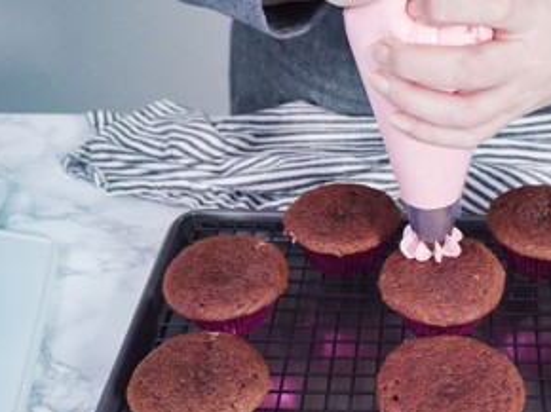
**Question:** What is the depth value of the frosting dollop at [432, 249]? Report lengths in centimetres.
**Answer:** About 74.6 cm from the camera.

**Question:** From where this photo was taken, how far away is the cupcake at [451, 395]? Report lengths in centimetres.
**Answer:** I'd estimate 68.7 cm.

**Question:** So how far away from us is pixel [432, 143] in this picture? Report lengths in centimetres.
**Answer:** About 63.1 cm from the camera.

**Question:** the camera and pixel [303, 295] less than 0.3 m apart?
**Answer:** no

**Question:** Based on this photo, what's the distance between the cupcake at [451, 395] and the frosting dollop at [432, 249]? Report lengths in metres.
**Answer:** Estimated: 0.094 m.

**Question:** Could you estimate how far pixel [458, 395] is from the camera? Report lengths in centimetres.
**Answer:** Pixel [458, 395] sits about 68.7 cm away.

